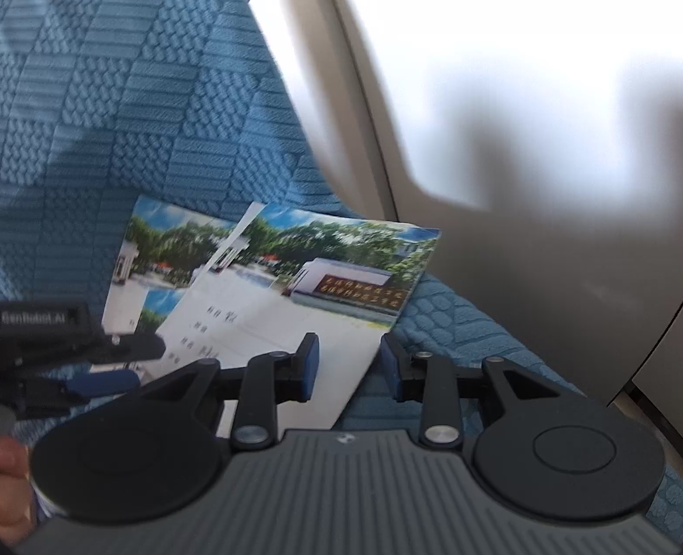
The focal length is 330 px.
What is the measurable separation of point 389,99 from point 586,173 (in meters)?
0.22

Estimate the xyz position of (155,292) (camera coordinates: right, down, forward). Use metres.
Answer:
(-0.172, 0.015, 0.267)

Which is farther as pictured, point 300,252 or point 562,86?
point 300,252

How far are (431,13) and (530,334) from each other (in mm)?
305

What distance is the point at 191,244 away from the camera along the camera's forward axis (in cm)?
28.6

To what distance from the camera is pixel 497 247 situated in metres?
0.28

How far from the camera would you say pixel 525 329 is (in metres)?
0.29

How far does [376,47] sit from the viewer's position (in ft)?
0.85

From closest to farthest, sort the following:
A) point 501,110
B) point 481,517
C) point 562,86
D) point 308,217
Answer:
point 481,517 < point 562,86 < point 501,110 < point 308,217

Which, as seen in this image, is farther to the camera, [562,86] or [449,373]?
[562,86]

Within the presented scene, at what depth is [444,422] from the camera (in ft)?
0.20

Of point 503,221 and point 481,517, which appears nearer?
point 481,517

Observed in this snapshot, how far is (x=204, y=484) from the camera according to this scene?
0.04m

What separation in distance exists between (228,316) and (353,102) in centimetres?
27.2

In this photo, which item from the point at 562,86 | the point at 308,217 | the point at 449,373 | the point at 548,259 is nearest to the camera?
the point at 449,373

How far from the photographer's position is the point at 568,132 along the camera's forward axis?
0.485ft

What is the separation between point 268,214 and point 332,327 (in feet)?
0.49

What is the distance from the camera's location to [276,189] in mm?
284

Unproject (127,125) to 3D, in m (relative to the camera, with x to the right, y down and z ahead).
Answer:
(-0.180, -0.124, 0.207)

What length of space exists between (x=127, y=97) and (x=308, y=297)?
0.22m

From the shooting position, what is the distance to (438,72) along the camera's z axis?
21.8 cm

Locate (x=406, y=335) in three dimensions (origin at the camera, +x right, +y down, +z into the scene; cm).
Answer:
(3.5, 3.1, 16.9)

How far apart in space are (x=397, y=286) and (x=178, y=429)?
15.2cm
